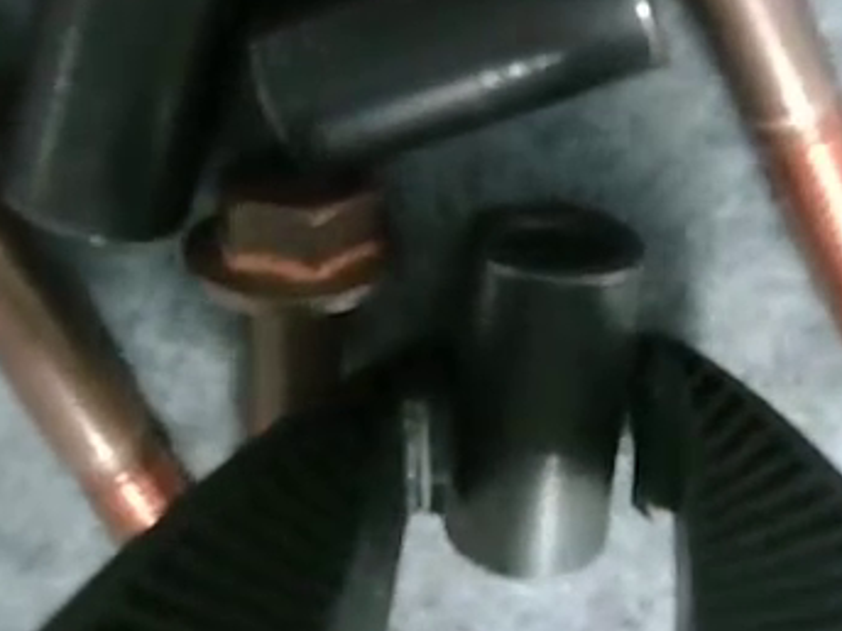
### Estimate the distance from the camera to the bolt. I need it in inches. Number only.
4.5

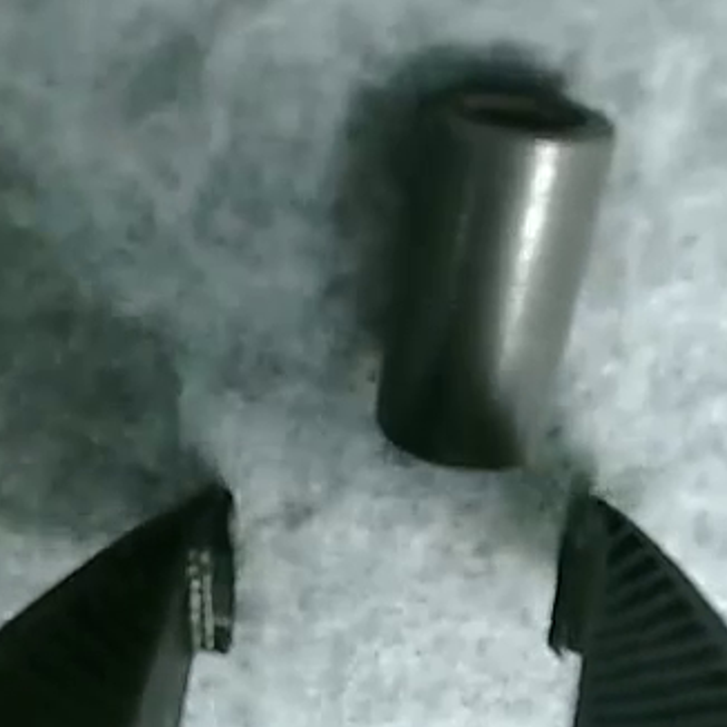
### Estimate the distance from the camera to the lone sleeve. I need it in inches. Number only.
3.9

